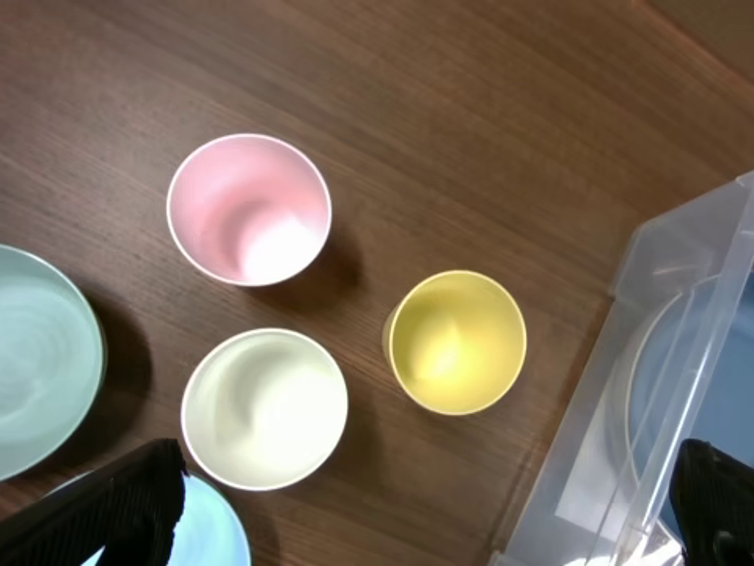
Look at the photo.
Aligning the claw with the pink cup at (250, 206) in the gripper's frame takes 11.6 cm to the left and 2.7 cm down.
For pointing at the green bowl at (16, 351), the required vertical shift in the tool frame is down.
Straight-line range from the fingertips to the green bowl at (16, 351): 30.7 cm.
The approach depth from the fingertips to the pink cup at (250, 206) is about 24.5 cm.
